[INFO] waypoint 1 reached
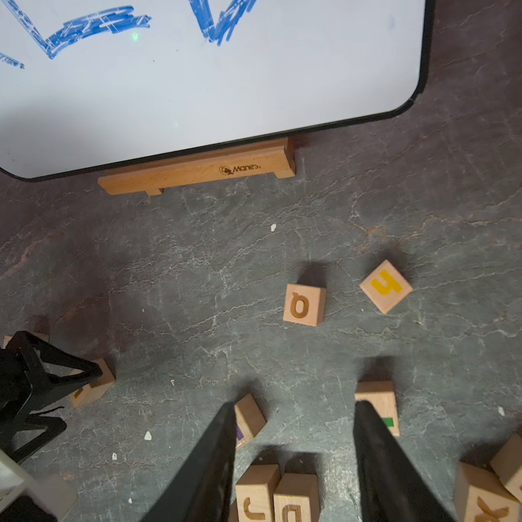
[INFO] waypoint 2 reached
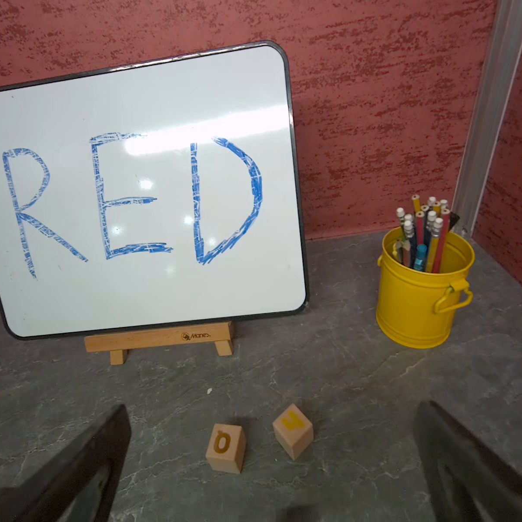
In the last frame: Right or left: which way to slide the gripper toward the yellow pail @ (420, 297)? Right
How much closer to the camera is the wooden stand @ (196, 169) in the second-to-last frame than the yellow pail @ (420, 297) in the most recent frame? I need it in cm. 7 cm
